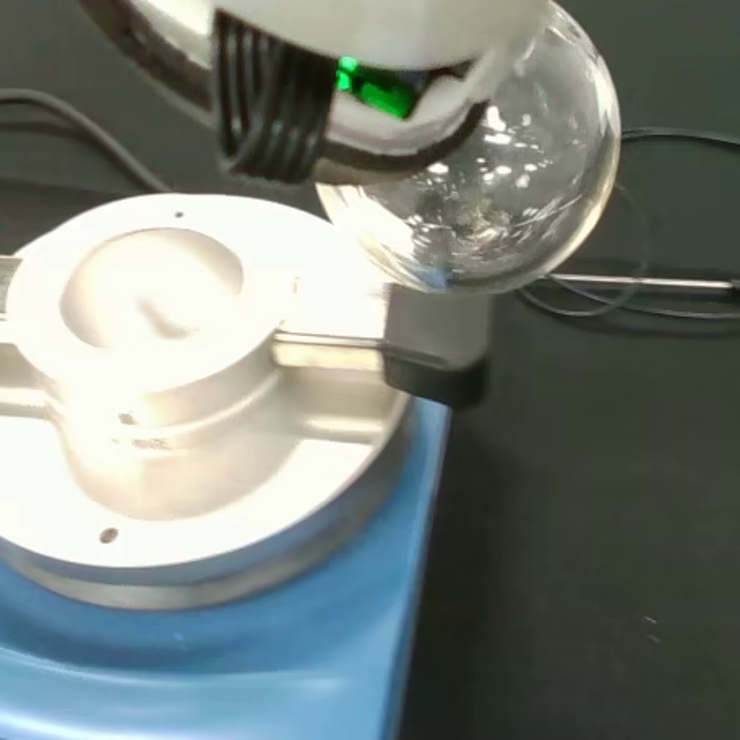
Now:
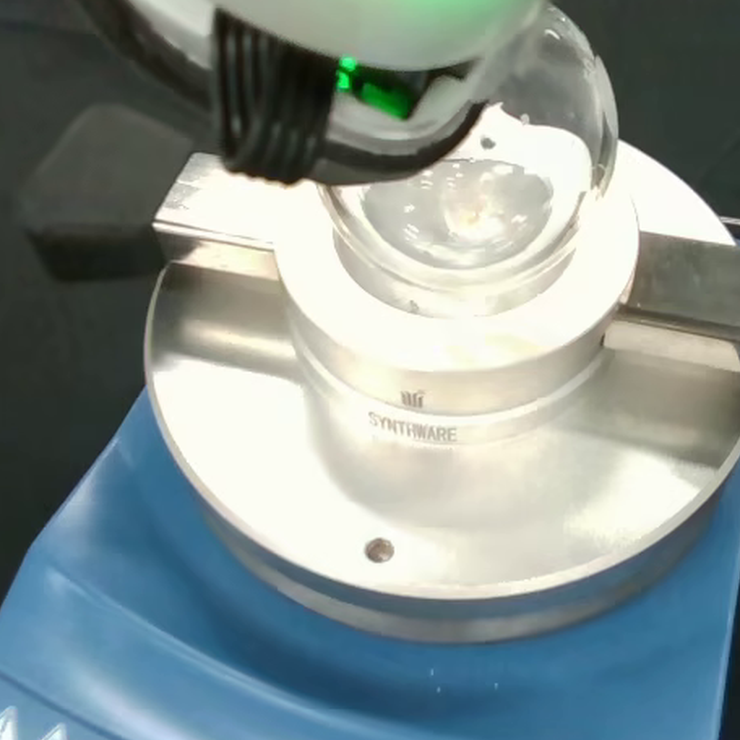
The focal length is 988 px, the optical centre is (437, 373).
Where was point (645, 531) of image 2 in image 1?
[317, 496]
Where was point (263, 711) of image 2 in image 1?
[37, 680]
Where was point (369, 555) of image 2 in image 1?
[101, 540]
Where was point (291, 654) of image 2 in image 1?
[61, 636]
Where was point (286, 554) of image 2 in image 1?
[37, 549]
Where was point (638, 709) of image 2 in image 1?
[335, 635]
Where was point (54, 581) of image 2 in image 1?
out of view
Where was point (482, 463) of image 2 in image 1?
[194, 463]
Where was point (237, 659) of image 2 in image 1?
[17, 645]
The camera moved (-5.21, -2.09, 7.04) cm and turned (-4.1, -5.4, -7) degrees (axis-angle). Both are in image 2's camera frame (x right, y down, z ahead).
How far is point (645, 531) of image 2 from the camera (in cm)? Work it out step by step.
In image 1: (317, 496)
Lens distortion: small
With the camera's turn undone = (317, 496) rotated by (4.1, 5.4, 7) degrees = (401, 415)
Parallax in x = 401 - 645 = -244 px
Pixels from centre = 401 - 437 = -36 px
Depth = (focal length × move right - pixels from centre × move ahead) / parallax = (988 × (-5.21) - (-36) × 7.04) / (-244) = (-5147.48 - (-253.44)) / (-244) = -4894.04 / (-244) = 20.1 cm
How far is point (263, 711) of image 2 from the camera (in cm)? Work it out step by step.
In image 1: (37, 680)
Lens distortion: small
With the camera's turn undone = (37, 680) rotated by (4.1, 5.4, 7) degrees = (119, 553)
Parallax in y = 553 - 711 = -158 px
Pixels from centre = 553 - 373 = 180 px
Depth = (focal length × move down - pixels from centre × move ahead) / parallax = (988 × (-2.09) - 180 × 7.04) / (-158) = (-2064.92 - 1267.2) / (-158) = -3332.12 / (-158) = 21.1 cm
